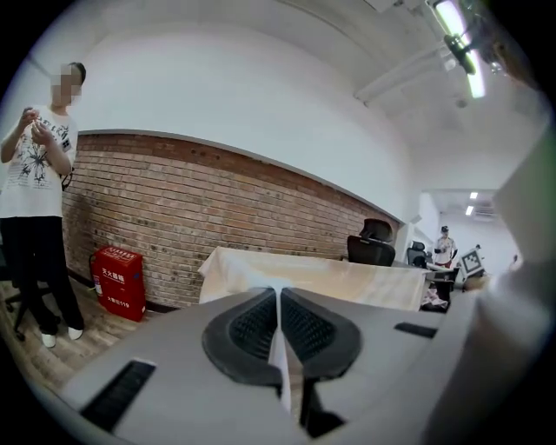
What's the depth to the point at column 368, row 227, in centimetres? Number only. 115.3
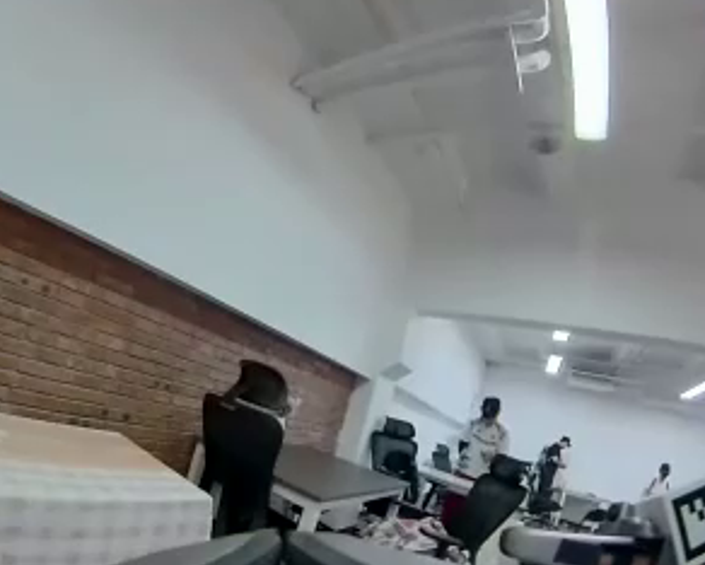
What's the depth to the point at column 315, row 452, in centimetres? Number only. 245.0
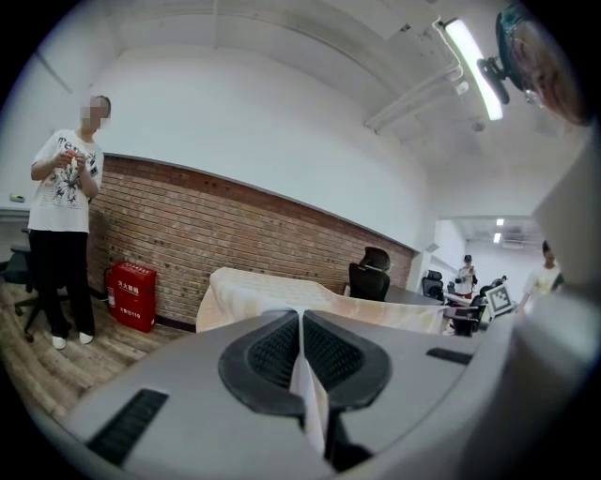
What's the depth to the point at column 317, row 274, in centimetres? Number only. 152.5
